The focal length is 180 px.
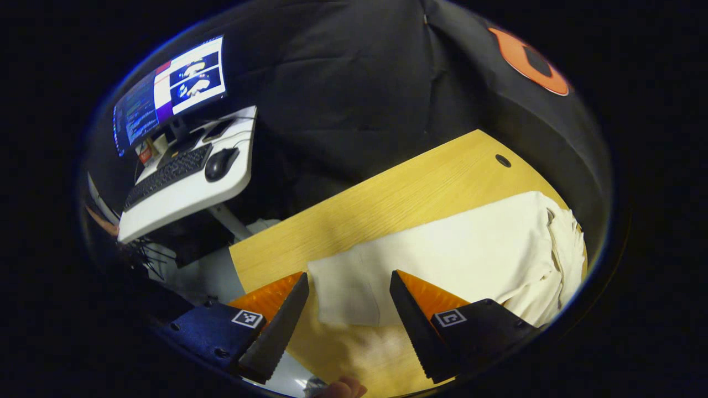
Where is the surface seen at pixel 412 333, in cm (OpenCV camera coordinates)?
(3.5, 8.4, 7.1)

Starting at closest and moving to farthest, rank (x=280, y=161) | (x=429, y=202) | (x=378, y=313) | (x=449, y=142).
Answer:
(x=378, y=313) → (x=429, y=202) → (x=449, y=142) → (x=280, y=161)

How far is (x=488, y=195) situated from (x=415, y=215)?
0.161 meters

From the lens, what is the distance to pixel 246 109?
55.3 cm

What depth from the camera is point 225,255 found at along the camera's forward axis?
1.071 metres

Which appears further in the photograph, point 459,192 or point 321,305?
point 459,192

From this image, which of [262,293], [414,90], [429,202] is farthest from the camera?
[414,90]

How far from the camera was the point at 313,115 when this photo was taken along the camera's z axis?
1.961 feet

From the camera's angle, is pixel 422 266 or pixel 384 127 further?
pixel 384 127

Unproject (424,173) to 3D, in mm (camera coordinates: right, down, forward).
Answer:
(120, -59, 271)

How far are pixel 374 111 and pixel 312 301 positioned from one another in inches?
26.89

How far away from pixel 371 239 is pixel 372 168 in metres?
0.690

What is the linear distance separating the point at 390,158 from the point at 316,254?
70.1 centimetres

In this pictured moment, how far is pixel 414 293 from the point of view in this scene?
10.0cm

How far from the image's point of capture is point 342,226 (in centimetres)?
21.1

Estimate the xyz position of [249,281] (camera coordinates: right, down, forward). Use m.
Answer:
(-0.119, 0.100, 0.163)

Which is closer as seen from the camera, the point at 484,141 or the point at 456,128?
the point at 484,141

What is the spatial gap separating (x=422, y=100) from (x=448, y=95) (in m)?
0.107

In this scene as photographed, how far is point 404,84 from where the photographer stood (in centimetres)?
47.0

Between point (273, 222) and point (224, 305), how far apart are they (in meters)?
1.228

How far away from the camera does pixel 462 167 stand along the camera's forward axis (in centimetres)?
29.0

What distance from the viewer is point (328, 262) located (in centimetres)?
18.2

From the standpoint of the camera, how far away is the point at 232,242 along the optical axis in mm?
1145
